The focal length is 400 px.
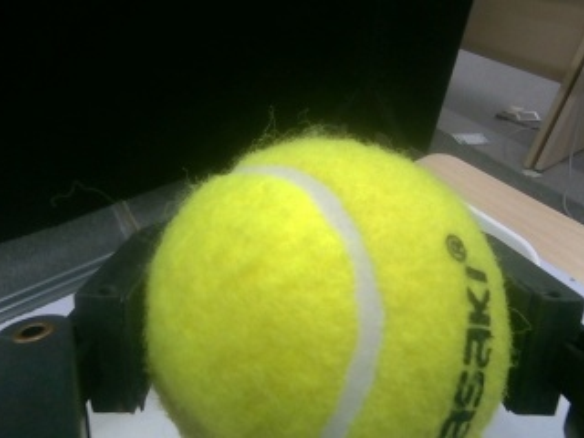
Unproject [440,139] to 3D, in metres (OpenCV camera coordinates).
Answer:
(0.648, -0.347, 1.764)

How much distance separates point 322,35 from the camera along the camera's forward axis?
45.90 inches

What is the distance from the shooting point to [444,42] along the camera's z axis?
1115 mm

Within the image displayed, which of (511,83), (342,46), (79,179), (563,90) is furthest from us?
(511,83)

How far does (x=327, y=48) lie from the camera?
120.6 centimetres

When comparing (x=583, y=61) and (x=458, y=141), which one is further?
(x=458, y=141)

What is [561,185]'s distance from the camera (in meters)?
1.537

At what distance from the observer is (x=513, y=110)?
1.973m

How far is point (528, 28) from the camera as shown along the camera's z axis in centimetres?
144.7

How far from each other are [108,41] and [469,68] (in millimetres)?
2130

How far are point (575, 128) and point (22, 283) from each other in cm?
195.4

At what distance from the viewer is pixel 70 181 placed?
3.411 ft

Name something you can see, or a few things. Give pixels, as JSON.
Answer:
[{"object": "yellow tennis ball", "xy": [325, 292]}]

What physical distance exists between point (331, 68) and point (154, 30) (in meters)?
0.569

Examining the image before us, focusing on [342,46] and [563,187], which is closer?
[342,46]

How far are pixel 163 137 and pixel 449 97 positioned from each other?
158.0 centimetres

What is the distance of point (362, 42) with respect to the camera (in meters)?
1.253

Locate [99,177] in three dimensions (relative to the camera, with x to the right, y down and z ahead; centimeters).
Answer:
(-54.0, -11.5, 108.1)
